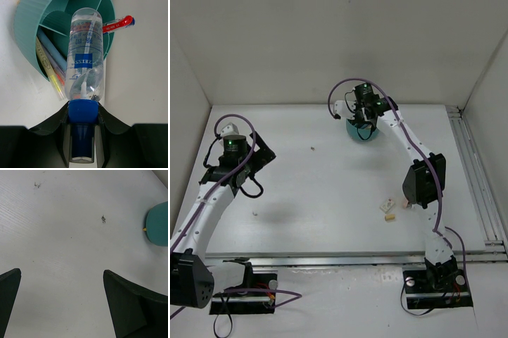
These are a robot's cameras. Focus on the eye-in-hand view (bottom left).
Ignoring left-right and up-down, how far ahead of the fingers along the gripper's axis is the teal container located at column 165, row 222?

9.4in

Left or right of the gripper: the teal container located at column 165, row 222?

Right

